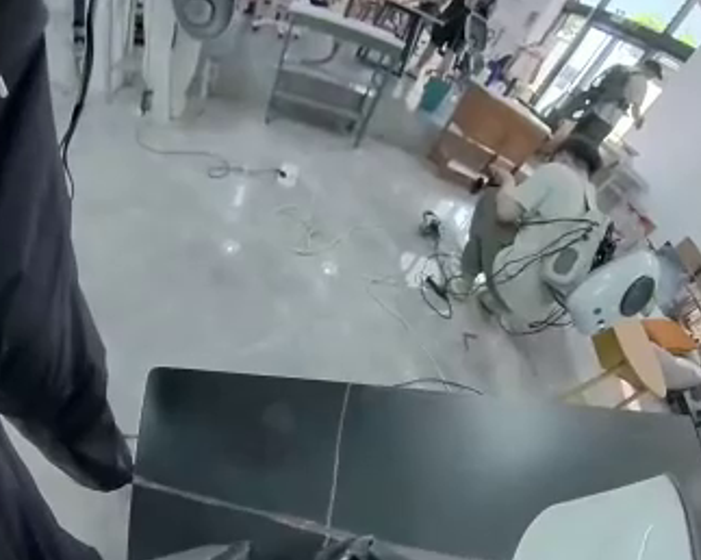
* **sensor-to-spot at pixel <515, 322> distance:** 175.7 centimeters
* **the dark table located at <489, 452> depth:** 18.0 centimeters
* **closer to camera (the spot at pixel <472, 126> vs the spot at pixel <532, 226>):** the spot at pixel <532, 226>
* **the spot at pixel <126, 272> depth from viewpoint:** 103.0 centimeters
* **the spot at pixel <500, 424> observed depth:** 20.0 centimeters
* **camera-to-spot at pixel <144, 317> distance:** 94.5 centimeters
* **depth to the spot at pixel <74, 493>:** 54.7 centimeters
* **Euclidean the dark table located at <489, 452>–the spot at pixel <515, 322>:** 178.4 centimeters
